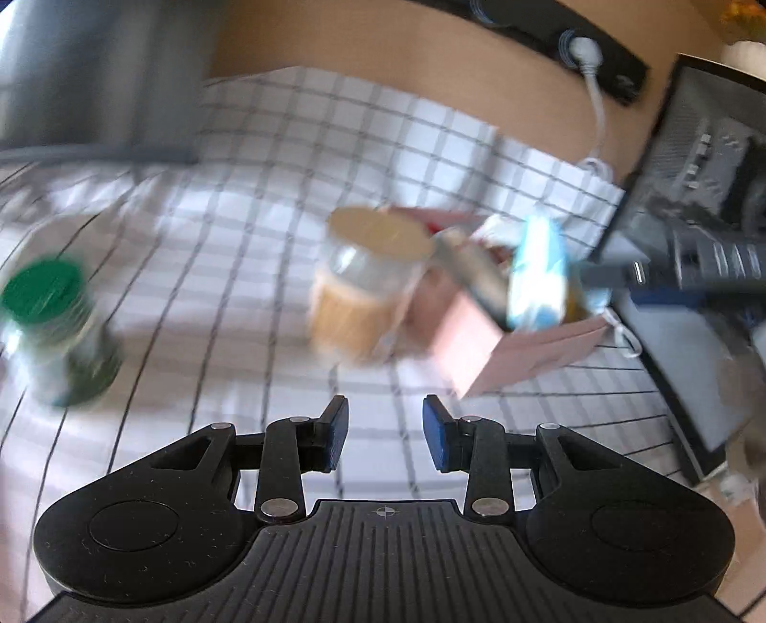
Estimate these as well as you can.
Estimate the jar @ (373,256)'s real width, not how big it looks in the image. A rough figure will do. Write numbers in words.
Seven centimetres.
Quick question, how long is the jar @ (373,256)? A rough figure will do. Write numbers in words.
Eleven centimetres.
Work out which of the pink box @ (482,358) and the jar @ (373,256) is closer to the camera.
The jar.
